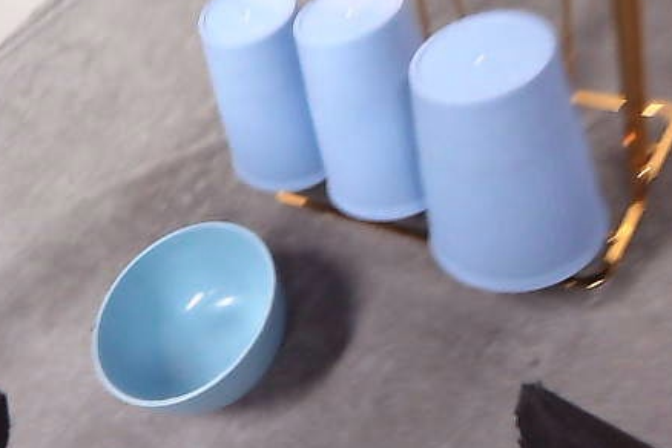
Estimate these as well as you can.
> hey, quick one: if someone slid the cup over to the bowl at (191, 318), would it be getting closer to the camera or farther from it?
A. closer
B. farther
B
> If I jog the gripper right, will it be heading away from the bowl at (191, 318)?
A. Yes
B. No
A
> To reach the cup, which way would the bowl at (191, 318) need to slide across the image, right or left?
A. left
B. right
B
> Pick down or up: on screen, which way is the cup from the bowl at (191, 318)?
A. up
B. down
A
